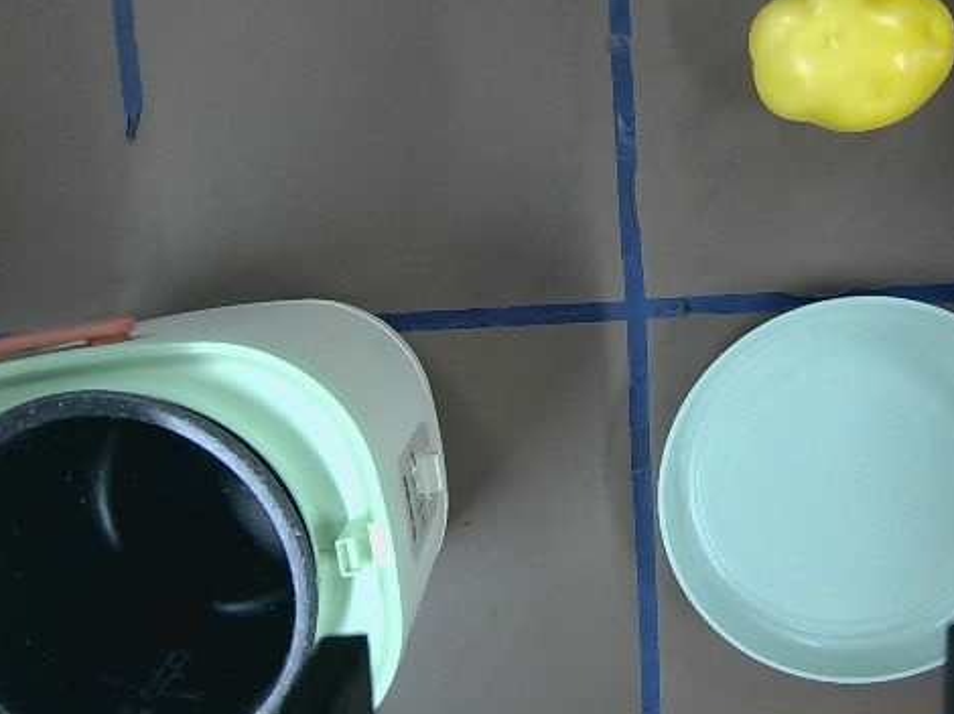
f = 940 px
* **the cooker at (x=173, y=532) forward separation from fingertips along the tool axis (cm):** 27
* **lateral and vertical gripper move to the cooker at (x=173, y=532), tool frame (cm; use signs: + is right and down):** -20, 7
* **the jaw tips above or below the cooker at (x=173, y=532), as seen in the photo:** below
